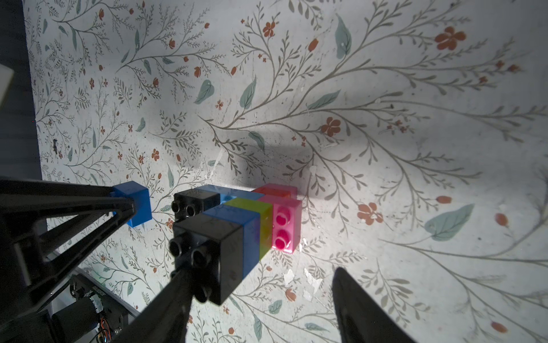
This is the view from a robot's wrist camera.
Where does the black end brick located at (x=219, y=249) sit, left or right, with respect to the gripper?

That's left.

